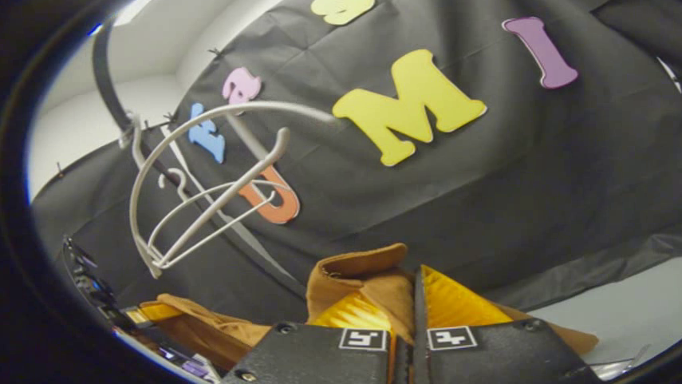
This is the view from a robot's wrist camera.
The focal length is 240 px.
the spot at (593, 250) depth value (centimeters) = 50.2
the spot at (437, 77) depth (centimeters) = 50.8
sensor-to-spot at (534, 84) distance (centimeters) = 39.1
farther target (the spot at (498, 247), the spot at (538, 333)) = spot at (498, 247)
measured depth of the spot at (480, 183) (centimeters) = 61.3
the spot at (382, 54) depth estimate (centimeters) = 53.5
